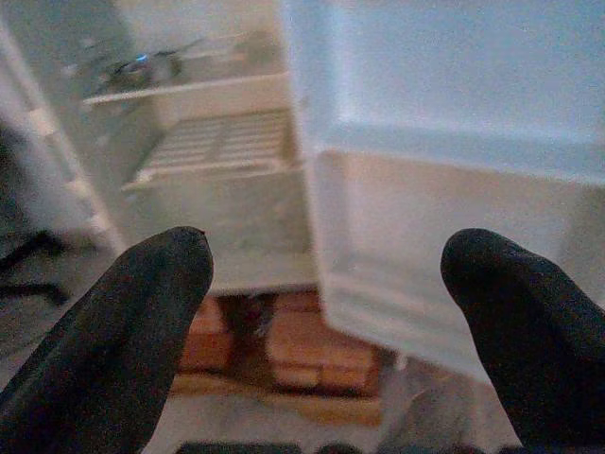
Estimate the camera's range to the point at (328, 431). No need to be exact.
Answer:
0.79 metres
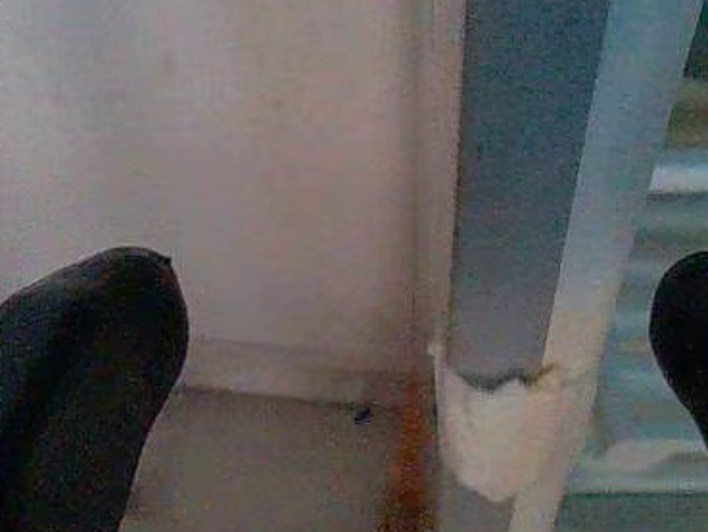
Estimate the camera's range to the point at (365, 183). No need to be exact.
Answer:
0.66 metres
